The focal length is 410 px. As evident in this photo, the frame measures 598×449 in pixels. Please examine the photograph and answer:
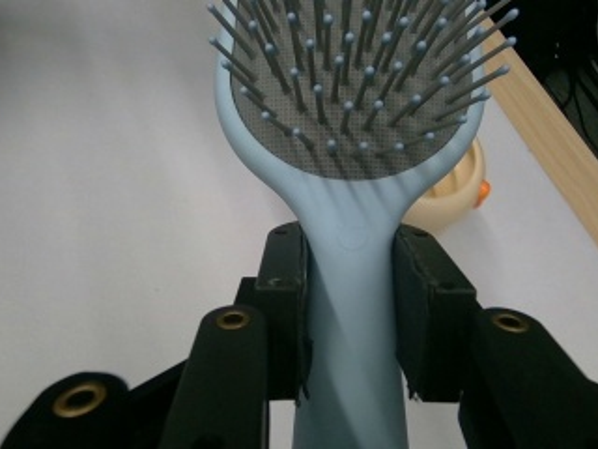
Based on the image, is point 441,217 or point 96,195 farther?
point 96,195

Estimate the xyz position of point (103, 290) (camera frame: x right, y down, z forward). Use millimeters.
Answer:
(-139, 47, 291)

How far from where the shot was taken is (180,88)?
0.370m

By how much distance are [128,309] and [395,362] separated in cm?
24.8

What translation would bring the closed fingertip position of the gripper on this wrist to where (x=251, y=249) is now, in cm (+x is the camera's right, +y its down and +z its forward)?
(-4.8, 1.3, 20.5)

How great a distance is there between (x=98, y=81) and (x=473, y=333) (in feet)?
1.268

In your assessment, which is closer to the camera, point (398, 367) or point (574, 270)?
point (398, 367)

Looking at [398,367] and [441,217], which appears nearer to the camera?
[398,367]

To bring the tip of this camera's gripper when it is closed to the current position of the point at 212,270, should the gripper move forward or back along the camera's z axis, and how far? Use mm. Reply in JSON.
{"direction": "forward", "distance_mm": 195}

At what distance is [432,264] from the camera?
79mm

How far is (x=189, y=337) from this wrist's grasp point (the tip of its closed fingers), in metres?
0.208

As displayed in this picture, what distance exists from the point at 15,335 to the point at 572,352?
41.4cm

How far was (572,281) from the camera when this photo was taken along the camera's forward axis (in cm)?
34.8

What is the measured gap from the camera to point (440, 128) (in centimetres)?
9.3

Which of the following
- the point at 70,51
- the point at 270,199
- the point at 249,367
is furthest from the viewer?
the point at 70,51

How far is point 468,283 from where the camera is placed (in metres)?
0.072

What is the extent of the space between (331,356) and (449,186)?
19.8cm

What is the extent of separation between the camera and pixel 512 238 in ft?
1.169

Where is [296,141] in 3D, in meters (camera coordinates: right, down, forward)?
(-0.001, -0.020, 0.096)

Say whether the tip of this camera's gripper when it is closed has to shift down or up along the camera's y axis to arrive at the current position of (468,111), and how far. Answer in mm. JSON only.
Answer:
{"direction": "up", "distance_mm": 34}

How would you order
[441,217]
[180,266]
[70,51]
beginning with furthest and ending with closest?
1. [70,51]
2. [180,266]
3. [441,217]

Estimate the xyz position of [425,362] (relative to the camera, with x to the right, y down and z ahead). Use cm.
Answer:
(2.3, 2.5, 7.2)

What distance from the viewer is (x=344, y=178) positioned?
96 mm

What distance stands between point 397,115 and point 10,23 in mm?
427

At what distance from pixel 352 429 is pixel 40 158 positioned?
13.30 inches

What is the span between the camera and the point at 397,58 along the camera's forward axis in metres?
0.094

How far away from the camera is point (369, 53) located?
9.3cm
